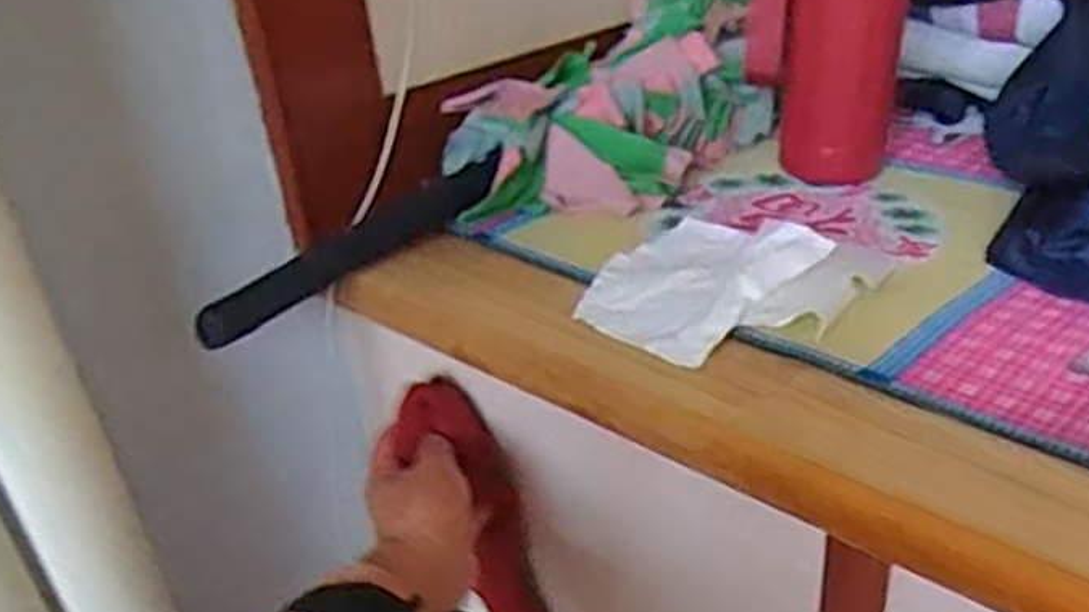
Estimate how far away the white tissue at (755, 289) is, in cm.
57.0
